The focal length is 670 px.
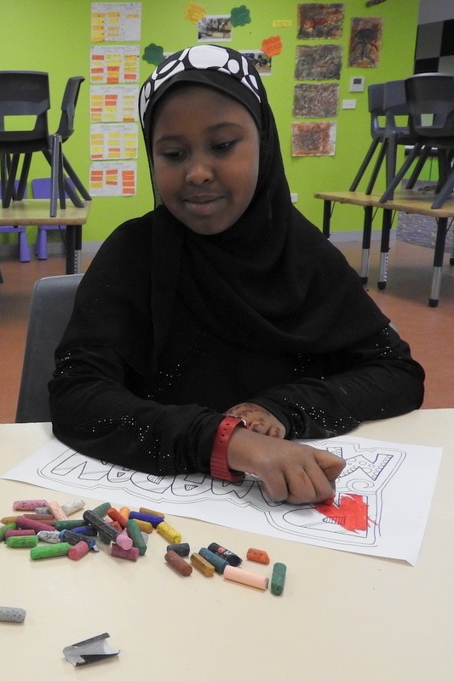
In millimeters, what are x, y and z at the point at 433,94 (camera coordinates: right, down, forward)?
(1269, -1519, 4156)

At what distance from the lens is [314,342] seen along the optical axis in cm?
103

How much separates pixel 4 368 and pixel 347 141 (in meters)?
4.81

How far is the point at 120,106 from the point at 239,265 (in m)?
5.35

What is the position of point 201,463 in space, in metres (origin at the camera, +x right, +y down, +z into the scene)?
(-0.03, 0.14, 0.77)

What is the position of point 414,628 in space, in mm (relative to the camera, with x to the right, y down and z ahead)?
(145, 223, 523)

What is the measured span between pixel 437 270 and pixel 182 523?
375cm

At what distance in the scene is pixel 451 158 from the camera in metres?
5.11

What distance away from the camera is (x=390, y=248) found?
6.62 m

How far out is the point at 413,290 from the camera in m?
4.66

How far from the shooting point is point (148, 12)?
5.80 m

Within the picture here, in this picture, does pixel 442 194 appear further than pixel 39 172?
No

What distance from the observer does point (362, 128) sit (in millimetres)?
6699

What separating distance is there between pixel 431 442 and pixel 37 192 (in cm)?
539

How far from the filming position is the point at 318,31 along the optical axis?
631 centimetres

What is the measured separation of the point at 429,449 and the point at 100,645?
536mm

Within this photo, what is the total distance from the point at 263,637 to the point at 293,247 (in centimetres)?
67

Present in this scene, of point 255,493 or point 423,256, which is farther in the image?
point 423,256

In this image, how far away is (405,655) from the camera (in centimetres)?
49

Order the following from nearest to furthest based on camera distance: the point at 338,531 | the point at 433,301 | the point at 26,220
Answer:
the point at 338,531 → the point at 26,220 → the point at 433,301

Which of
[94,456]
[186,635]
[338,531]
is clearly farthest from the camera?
[94,456]

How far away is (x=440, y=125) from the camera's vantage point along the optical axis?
4258 mm

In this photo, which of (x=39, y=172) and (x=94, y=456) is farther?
(x=39, y=172)
